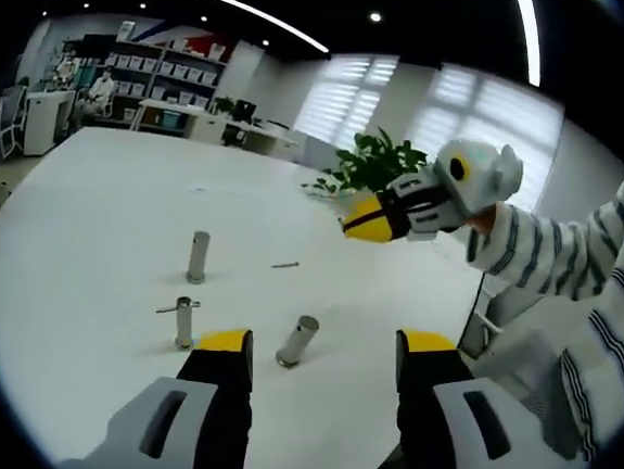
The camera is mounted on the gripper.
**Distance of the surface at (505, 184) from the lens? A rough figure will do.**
About 15 centimeters from the camera.

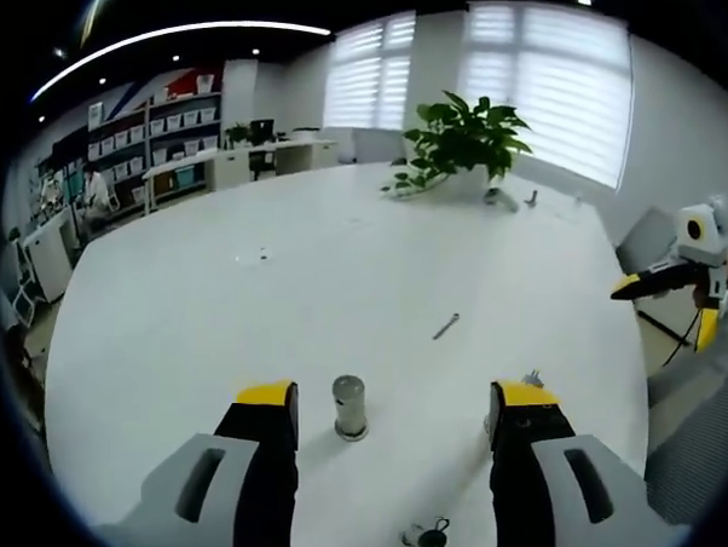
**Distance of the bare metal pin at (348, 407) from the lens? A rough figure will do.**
About 14 centimeters from the camera.

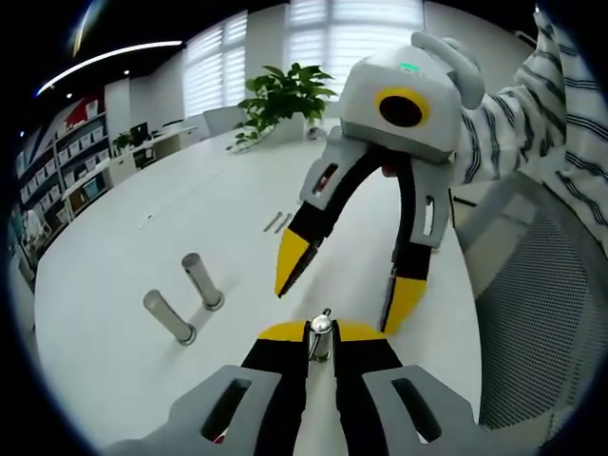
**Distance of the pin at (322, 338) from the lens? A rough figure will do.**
About 12 centimeters from the camera.

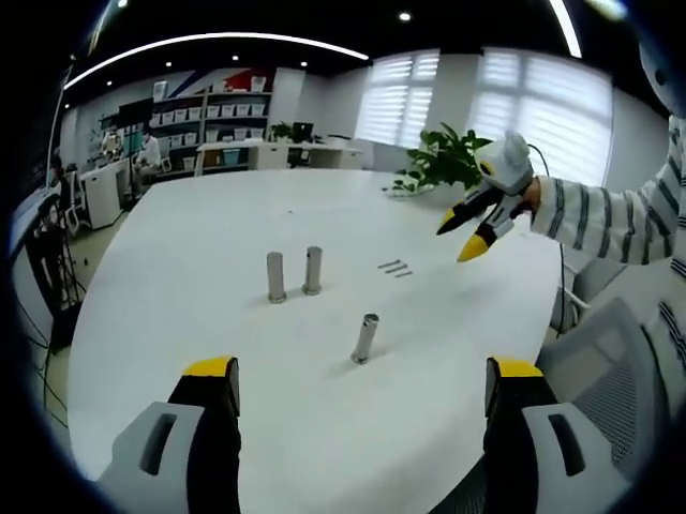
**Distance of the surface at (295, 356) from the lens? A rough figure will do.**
About 22 centimeters from the camera.

